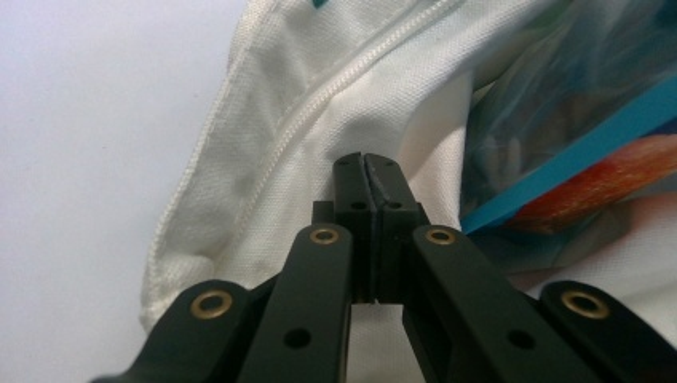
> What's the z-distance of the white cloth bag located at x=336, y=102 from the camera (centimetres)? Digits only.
12.5
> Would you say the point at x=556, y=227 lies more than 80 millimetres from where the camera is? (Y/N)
Y
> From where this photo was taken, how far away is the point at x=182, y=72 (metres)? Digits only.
0.190
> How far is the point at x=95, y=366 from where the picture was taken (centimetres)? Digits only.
12.8
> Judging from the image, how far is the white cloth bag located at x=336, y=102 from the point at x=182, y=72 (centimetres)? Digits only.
11.2
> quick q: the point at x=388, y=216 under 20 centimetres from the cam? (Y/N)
Y
